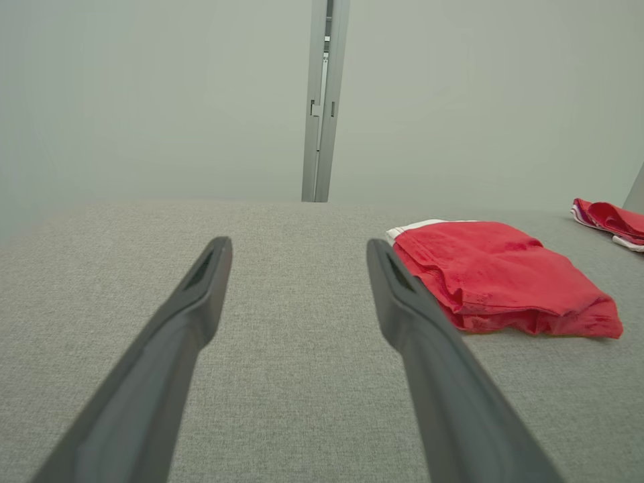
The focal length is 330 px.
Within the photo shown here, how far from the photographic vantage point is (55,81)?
25.83 inches

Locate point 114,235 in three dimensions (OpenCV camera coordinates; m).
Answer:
(-0.270, -0.008, 0.398)

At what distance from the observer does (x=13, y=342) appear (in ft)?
0.788

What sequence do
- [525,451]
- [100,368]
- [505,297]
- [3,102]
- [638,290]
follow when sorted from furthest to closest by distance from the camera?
1. [3,102]
2. [638,290]
3. [505,297]
4. [100,368]
5. [525,451]

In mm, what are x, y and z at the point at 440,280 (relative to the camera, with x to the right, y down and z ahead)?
(110, 36, 320)

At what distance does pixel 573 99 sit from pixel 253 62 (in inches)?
32.69

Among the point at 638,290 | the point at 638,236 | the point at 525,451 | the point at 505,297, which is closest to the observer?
the point at 525,451

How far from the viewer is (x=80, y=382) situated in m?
0.221

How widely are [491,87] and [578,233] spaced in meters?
0.480

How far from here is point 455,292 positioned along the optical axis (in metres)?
0.298

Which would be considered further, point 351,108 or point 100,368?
point 351,108

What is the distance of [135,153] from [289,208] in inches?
20.10

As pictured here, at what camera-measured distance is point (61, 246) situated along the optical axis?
0.368 meters

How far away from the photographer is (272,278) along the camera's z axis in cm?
34.1

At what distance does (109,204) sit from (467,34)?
2.775 ft

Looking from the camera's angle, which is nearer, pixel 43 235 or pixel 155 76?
pixel 43 235

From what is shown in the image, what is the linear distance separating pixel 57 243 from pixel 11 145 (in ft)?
1.916

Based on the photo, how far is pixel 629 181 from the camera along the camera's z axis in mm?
1034

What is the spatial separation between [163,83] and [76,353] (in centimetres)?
66.9

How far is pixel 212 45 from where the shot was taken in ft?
2.243

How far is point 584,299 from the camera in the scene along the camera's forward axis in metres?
0.306

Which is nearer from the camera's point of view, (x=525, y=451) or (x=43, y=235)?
(x=525, y=451)

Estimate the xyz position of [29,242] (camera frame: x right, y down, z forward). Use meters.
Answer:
(-0.379, 0.002, 0.380)
